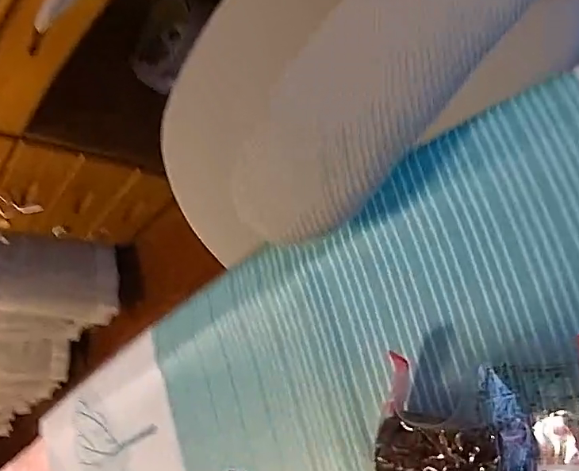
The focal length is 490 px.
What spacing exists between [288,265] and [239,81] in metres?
0.419

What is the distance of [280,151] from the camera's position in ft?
0.565

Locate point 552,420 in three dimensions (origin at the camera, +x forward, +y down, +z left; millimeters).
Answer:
(114, 50, -73)

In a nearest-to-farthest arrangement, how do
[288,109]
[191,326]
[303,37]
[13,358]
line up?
[288,109] < [191,326] < [303,37] < [13,358]

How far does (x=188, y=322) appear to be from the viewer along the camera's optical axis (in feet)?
0.755

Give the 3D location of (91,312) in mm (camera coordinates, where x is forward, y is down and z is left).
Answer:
(1373, 197, 603)

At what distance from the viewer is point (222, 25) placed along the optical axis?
60.4cm

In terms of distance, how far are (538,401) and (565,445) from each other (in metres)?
0.015

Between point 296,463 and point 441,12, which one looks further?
point 296,463

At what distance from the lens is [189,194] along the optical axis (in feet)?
1.961

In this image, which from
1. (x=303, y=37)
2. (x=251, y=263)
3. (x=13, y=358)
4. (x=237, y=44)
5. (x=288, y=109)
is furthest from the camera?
(x=13, y=358)

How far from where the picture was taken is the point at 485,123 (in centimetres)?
14.9

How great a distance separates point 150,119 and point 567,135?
1177 mm

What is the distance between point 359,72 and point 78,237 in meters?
1.235

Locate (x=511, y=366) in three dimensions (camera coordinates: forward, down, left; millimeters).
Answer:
(128, 37, -65)

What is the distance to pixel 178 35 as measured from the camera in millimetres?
1154

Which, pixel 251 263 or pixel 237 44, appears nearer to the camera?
pixel 251 263

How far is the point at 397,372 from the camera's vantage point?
144 millimetres

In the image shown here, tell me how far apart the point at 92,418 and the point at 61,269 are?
112.6 cm

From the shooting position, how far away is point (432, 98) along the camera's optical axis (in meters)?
0.150

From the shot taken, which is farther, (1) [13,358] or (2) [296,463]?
(1) [13,358]

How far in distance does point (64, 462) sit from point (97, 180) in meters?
0.858

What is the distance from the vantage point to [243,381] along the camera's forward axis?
20.0 centimetres
